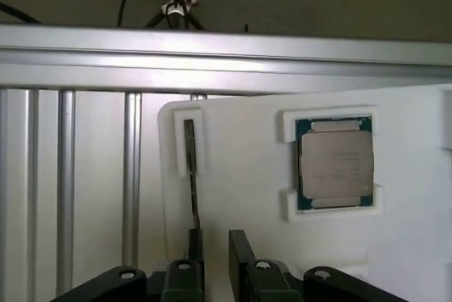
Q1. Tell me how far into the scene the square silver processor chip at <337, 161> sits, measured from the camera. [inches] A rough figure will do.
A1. About 7 inches.

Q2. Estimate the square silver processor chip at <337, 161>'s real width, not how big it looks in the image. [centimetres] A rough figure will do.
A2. Somewhere near 4 centimetres.

